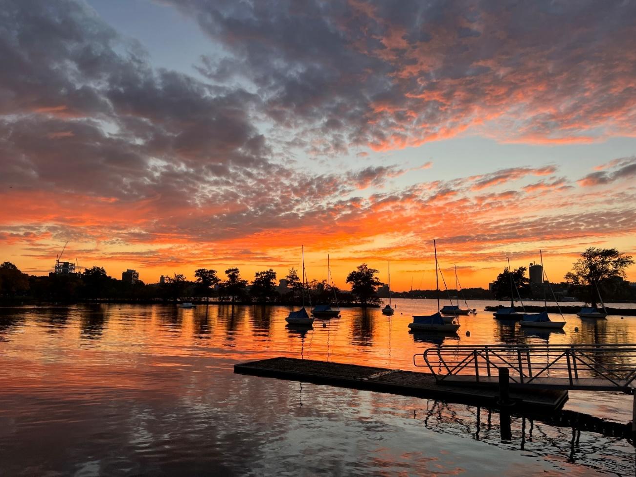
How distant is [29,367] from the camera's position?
101 feet

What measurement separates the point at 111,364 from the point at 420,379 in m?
23.5

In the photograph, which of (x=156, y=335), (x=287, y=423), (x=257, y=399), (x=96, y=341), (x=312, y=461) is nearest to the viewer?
(x=312, y=461)

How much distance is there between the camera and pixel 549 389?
2167cm

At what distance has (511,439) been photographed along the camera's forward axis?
16572mm

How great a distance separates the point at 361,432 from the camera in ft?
55.5

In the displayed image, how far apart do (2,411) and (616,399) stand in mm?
31551

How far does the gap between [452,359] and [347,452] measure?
29.9 meters

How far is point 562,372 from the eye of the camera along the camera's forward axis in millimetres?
35808

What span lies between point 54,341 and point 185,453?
140 ft

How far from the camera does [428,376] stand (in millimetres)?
26149

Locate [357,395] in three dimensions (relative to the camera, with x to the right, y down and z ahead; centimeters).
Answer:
(214, 854, 2343)

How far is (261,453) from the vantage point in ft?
47.4

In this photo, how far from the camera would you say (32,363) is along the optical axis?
32.5 m

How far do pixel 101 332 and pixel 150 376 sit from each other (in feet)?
127

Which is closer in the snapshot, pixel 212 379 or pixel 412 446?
pixel 412 446

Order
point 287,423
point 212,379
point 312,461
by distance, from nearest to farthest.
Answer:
point 312,461 < point 287,423 < point 212,379

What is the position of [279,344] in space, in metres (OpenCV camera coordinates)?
(-4.82, 13.23, 53.61)

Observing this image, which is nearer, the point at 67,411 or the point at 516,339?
the point at 67,411

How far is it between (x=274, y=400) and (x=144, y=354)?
74.9ft

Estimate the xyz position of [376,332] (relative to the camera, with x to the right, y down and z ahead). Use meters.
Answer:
(10.41, 16.81, 76.92)

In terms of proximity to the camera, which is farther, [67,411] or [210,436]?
[67,411]

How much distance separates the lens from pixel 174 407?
2035 centimetres
